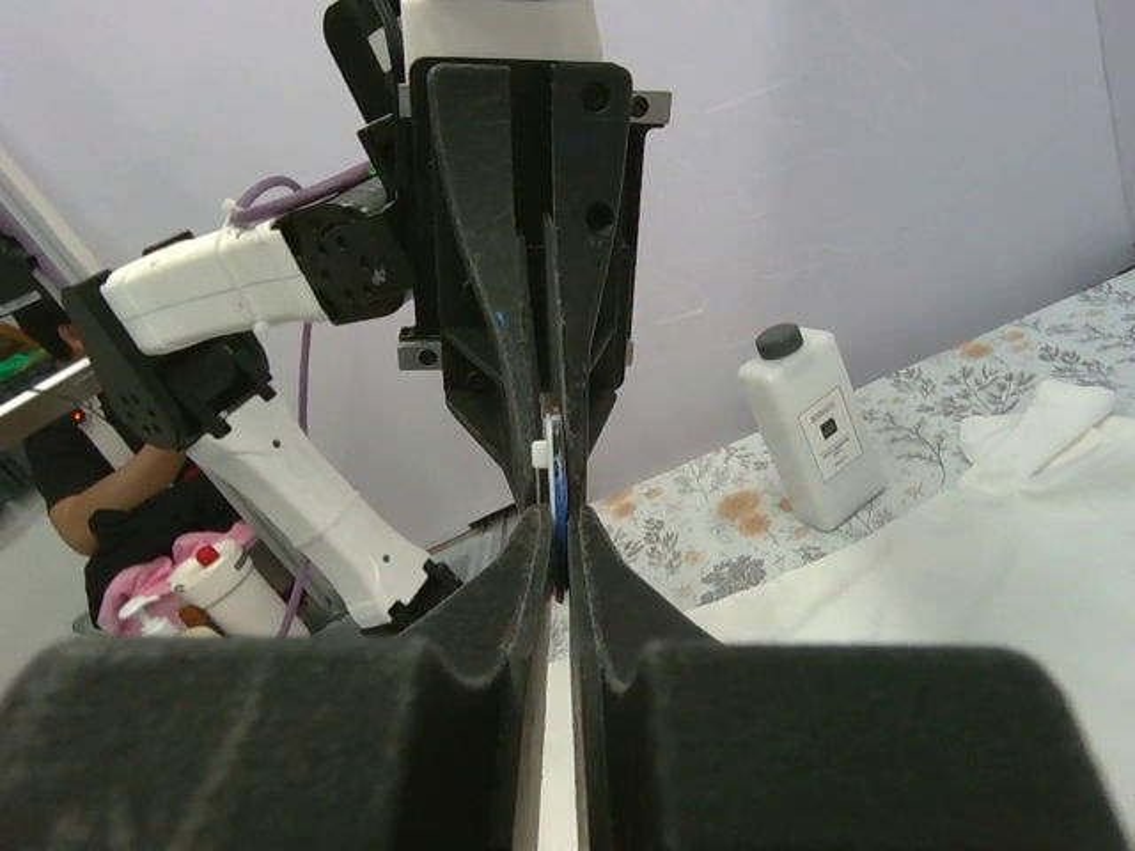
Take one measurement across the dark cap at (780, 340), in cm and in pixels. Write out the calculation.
Physical span ≈ 3.4 cm
Endpoints: (758, 348), (800, 334)
Span in pixels = √((800 − 758)² + (348 − 334)²) = 44 px
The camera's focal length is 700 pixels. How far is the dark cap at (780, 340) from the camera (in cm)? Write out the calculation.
Distance = focal length × physical span / span in pixels = 700 × 3.4 / 44 = 54.1 cm
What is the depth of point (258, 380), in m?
0.501
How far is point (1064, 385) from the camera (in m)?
0.557
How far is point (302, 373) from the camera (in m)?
0.784
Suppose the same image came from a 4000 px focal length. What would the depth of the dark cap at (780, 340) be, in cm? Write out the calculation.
Distance = focal length × physical span / span in pixels = 4000 × 3.4 / 44 = 309.1 cm
